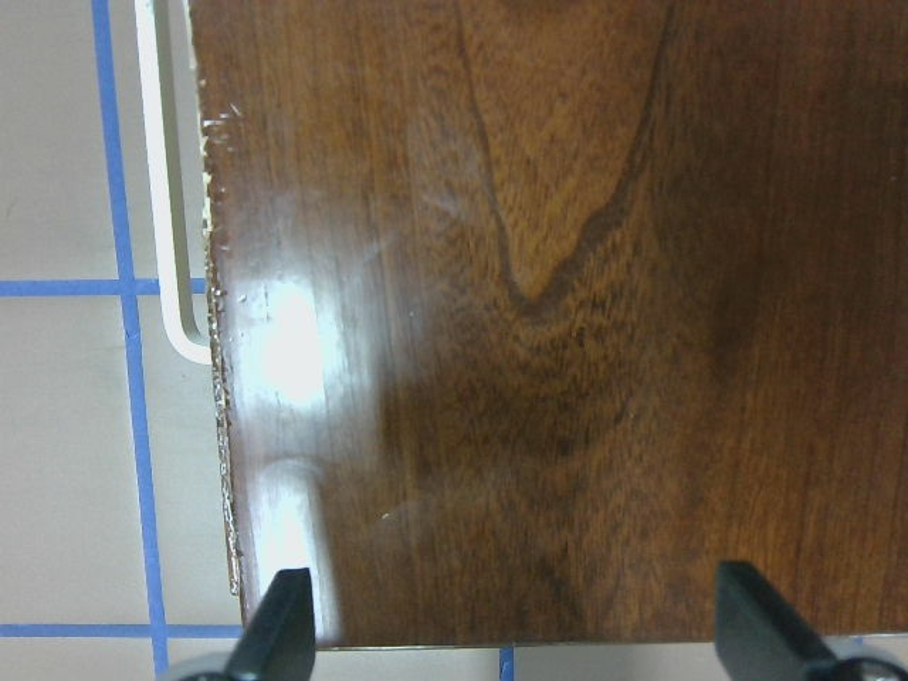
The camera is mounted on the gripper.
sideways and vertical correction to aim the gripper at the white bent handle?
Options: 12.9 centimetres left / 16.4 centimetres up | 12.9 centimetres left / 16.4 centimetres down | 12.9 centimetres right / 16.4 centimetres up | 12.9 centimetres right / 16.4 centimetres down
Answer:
12.9 centimetres left / 16.4 centimetres up
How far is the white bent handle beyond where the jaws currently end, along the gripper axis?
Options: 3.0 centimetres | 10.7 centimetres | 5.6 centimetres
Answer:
10.7 centimetres
